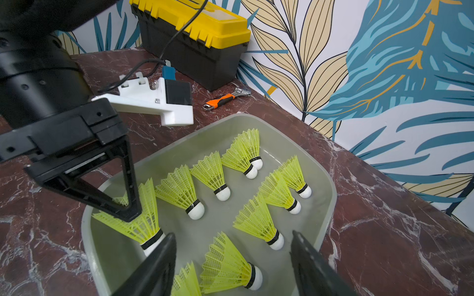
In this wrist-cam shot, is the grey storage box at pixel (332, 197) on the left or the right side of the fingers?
right
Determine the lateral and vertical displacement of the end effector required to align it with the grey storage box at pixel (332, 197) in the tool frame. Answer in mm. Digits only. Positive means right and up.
(173, -117)
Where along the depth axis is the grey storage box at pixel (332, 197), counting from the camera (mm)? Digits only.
291
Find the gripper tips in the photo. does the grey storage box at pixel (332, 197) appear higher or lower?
higher
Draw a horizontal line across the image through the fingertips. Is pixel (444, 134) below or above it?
above
